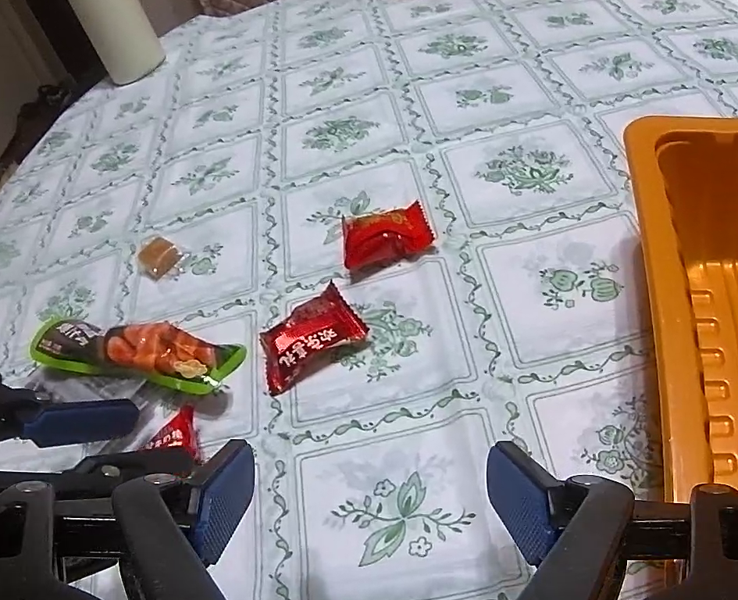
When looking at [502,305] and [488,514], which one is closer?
[488,514]

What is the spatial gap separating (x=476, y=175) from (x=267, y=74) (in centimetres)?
25.4

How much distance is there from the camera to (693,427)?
0.462ft

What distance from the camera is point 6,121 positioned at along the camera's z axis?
7.805 feet

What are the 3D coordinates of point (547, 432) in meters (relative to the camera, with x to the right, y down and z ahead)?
(0.070, 0.052, 0.219)

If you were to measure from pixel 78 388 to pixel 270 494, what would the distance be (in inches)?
4.73

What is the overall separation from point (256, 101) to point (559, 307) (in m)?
0.316

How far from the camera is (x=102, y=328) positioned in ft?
1.082

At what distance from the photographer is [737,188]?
0.220 metres

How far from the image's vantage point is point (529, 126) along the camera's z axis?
13.45 inches

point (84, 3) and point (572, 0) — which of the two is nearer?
point (572, 0)

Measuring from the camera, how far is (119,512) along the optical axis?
0.262ft

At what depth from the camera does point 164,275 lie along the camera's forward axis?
1.126ft

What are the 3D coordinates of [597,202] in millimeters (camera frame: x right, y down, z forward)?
(120, -52, 290)

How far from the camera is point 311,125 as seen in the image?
0.406m

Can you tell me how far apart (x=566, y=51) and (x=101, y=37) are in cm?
46.8

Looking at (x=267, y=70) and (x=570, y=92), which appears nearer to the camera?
(x=570, y=92)
